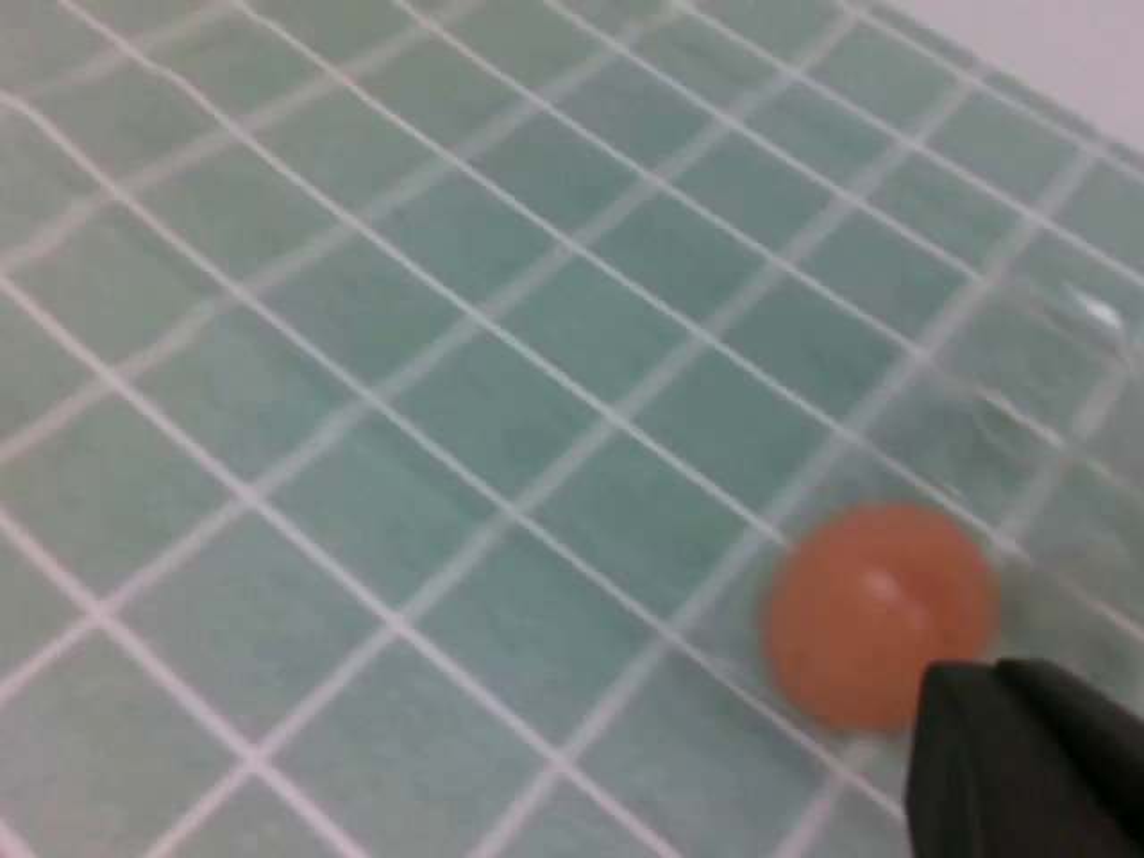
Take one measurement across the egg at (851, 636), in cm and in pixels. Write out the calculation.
Physical span ~ 5.5 cm
Opposite edges: (787, 698), (964, 529)
Span in the image = sqrt((964 - 787)**2 + (698 - 529)**2) = 245 px
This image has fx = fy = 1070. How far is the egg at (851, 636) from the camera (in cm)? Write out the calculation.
Distance from the camera = focal length * physical span / span in the image = 1070 * 5.5 / 245 = 24.0 cm
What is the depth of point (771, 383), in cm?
29.2
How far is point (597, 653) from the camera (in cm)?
24.3
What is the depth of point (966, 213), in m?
0.34
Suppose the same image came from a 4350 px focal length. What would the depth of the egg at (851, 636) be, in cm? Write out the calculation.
Distance from the camera = focal length * physical span / span in the image = 4350 * 5.5 / 245 = 97.7 cm
